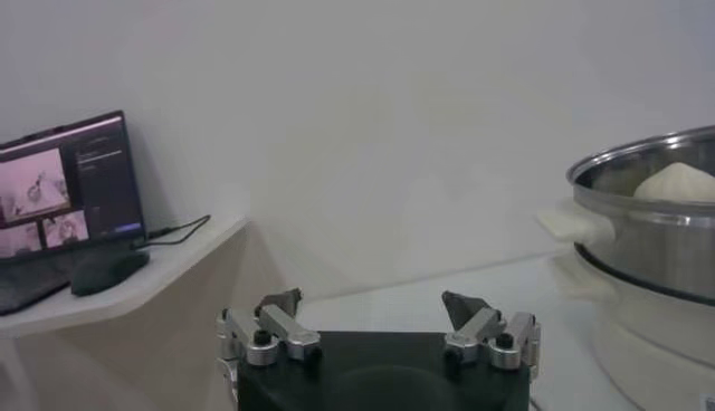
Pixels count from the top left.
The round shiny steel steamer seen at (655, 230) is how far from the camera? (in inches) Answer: Around 10.7 in.
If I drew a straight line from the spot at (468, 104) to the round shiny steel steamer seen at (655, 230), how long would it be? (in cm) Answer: Best guess: 42.8 cm.
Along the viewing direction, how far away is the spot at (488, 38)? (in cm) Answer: 62.3 cm or so.
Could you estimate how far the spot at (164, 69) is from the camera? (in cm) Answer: Somewhere near 69.3 cm.
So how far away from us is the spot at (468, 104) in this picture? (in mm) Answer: Roughly 651 mm from the viewpoint.
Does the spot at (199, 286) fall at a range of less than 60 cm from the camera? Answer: No.
